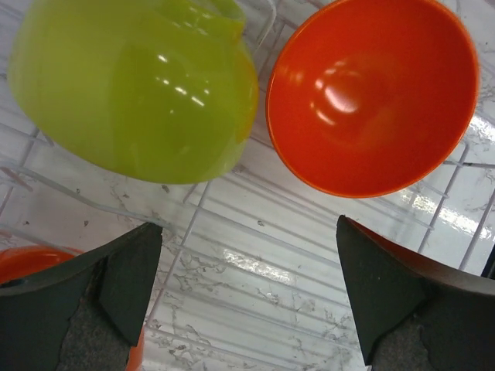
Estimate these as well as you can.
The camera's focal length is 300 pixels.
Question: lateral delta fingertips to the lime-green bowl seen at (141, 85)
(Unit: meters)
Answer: Left: 0.038 meters.

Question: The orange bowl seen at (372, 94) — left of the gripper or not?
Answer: No.

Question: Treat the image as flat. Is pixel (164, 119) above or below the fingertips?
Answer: Above.

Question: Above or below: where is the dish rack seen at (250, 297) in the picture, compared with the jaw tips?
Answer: Below.

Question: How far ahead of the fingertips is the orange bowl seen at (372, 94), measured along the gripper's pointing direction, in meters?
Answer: Approximately 0.099 meters.

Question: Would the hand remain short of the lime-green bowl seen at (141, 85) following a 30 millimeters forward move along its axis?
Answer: No.

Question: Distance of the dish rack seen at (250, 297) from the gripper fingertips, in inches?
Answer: Approximately 4.8 inches.

